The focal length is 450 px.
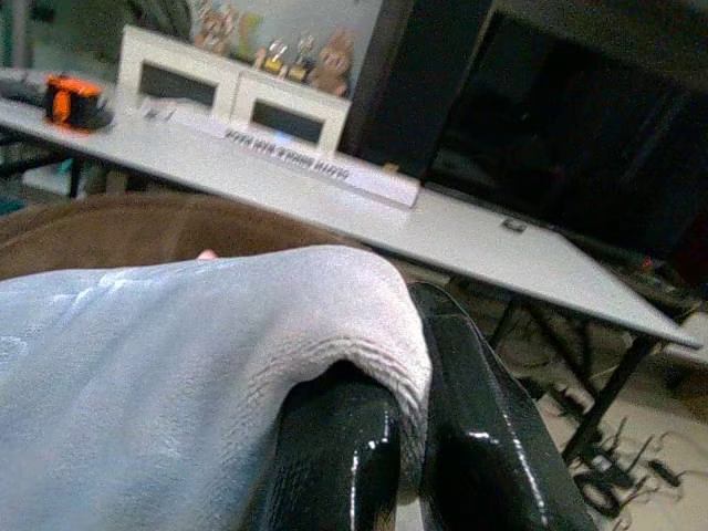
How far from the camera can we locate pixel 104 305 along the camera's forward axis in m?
0.120

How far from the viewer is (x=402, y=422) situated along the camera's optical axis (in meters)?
0.062

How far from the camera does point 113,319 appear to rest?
0.113 m

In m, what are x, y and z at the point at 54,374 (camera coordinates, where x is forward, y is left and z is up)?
(0.105, 0.070, -0.027)

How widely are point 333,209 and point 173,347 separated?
0.864 m

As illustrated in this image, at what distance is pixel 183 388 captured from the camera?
79 mm

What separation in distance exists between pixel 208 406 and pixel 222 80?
1441 millimetres

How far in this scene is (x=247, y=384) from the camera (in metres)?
0.068

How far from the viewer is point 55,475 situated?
8.4cm

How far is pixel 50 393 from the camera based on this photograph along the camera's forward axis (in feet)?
0.333

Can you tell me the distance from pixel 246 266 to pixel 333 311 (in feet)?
0.120

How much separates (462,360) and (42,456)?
0.085 m

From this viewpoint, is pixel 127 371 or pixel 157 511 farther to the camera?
pixel 127 371

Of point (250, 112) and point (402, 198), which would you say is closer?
point (402, 198)

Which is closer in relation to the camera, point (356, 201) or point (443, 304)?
point (443, 304)

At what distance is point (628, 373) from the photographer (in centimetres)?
101.5

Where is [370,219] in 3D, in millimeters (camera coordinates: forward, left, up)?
(960, -36, 89)

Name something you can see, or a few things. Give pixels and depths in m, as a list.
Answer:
- long white worktop [331, 193]: 1.049 m
